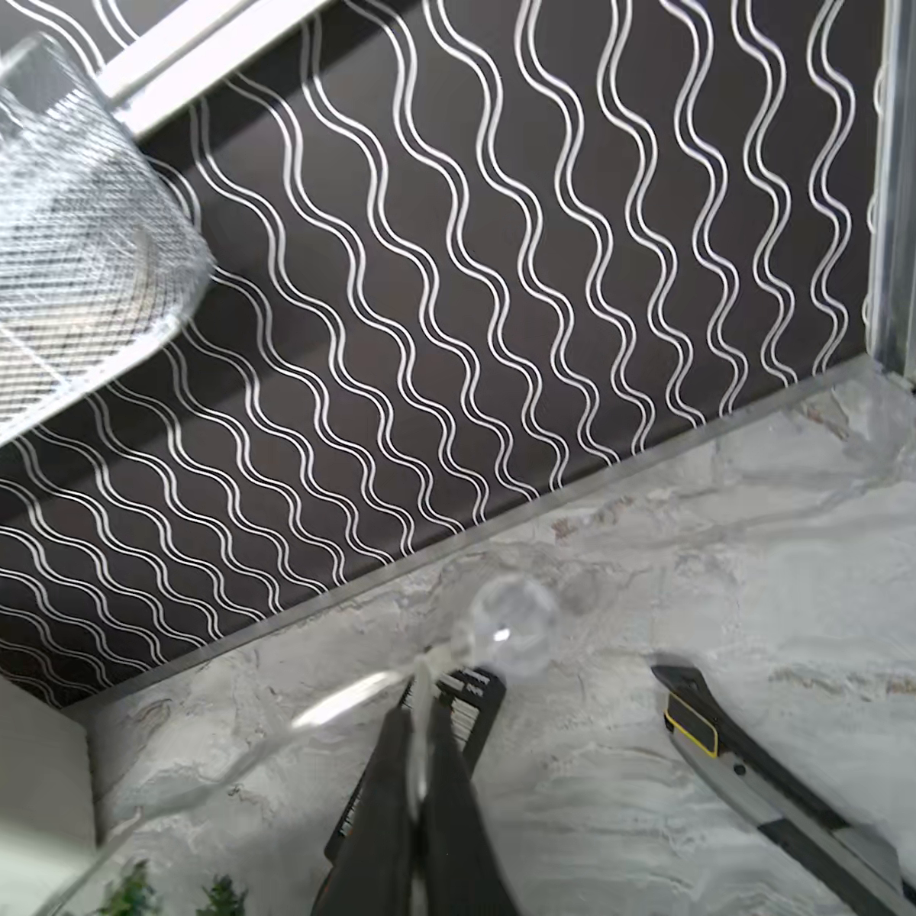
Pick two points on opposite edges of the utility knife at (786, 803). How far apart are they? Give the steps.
Real size ≈ 3.2 cm
Edges: (760, 833), (805, 784)
Apparent size = sqrt((805 - 760)^2 + (833 - 784)^2) = 67 px
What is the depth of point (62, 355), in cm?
24.8
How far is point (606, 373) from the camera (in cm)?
44.1
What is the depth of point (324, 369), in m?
0.424
